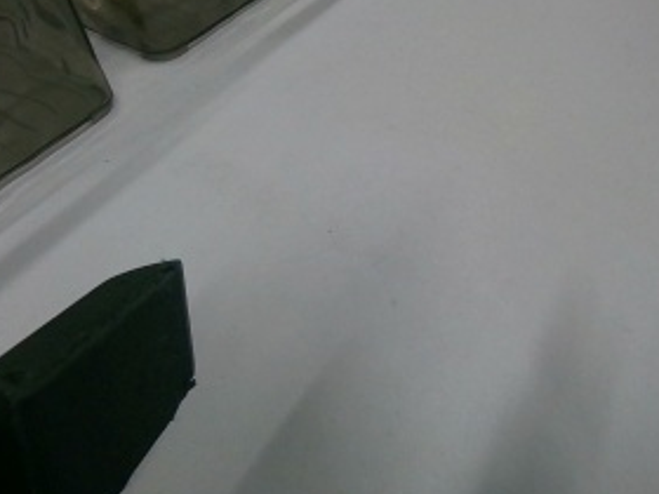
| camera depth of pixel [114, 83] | 20.4 centimeters |
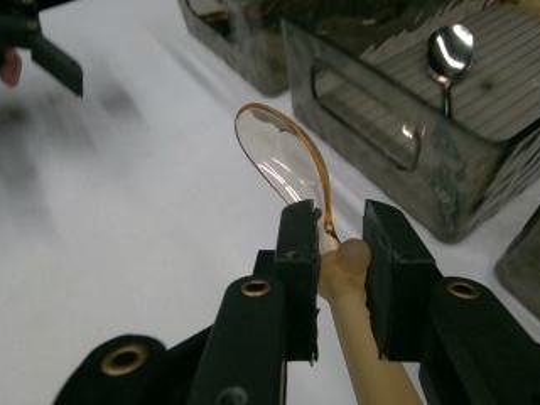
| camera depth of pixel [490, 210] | 18.4 centimeters |
